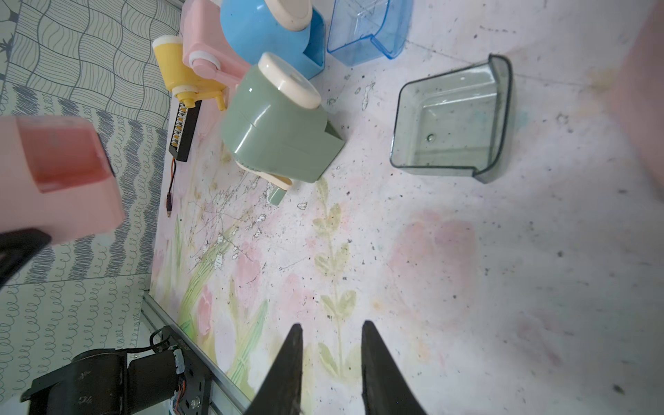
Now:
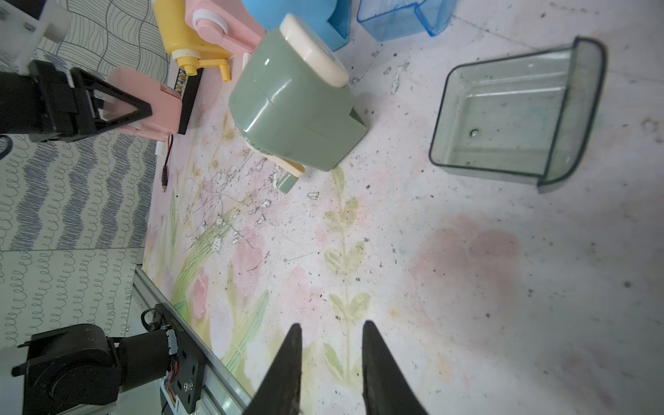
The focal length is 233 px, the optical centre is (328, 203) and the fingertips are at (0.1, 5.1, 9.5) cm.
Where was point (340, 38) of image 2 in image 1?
[316, 66]
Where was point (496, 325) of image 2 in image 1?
[461, 304]
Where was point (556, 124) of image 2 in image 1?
[493, 124]
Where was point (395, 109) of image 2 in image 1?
[366, 122]
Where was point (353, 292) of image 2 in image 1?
[341, 291]
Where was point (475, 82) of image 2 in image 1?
[427, 95]
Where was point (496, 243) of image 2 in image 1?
[456, 231]
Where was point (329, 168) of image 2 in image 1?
[314, 180]
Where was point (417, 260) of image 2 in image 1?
[393, 254]
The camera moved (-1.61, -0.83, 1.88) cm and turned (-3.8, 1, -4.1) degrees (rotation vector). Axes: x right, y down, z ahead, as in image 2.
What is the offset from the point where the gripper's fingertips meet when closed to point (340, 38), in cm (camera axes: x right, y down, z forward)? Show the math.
Same point in image 1: (316, 66)
Lens distortion: small
With the camera's turn undone = (316, 66) rotated by (3.8, -1, 4.1) degrees = (322, 44)
Shift in x = 322 - 340 = -18 px
Pixels from centre = 322 - 328 = -6 px
Depth = (focal length * move right - pixels from centre * move ahead) / shift = (233 * (-1.61) - (-6) * 1.88) / (-18) = (-375.13 - (-11.28)) / (-18) = -363.85 / (-18) = 20.2 cm
Right of the camera ≈ 1.0 cm
Down from the camera ≈ -13.3 cm
Offset = (right, down, depth) - fingertips = (1.0, -13.3, 20.2) - (0.1, 5.1, 9.5) = (0.9, -18.4, 10.7) cm
Is that point where the fingertips would close? no
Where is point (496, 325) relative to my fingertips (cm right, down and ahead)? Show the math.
Same point in image 1: (461, 304)
Lens distortion: small
With the camera's turn undone = (461, 304) rotated by (3.8, -1, 4.1) degrees = (445, 294)
Shift in x = 445 - 496 = -51 px
Pixels from centre = 445 - 328 = 117 px
Depth = (focal length * move right - pixels from centre * move ahead) / shift = (233 * (-1.61) - 117 * 1.88) / (-51) = (-375.13 - 219.96) / (-51) = -595.09 / (-51) = 11.7 cm
Right of the camera ≈ 8.4 cm
Down from the camera ≈ 5.7 cm
Offset = (right, down, depth) - fingertips = (8.4, 5.7, 11.7) - (0.1, 5.1, 9.5) = (8.3, 0.6, 2.2) cm
Is that point where the fingertips would close? no
